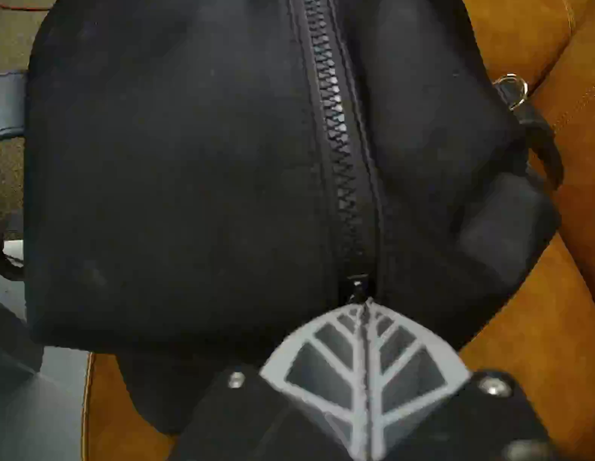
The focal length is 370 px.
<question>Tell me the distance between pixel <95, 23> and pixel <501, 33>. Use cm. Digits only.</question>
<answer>52.5</answer>
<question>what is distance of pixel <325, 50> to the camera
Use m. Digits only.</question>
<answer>0.131</answer>
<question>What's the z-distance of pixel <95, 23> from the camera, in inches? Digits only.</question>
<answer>5.8</answer>
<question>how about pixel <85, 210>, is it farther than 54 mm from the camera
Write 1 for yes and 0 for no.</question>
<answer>1</answer>
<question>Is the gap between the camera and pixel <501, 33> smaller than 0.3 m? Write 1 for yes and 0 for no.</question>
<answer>0</answer>
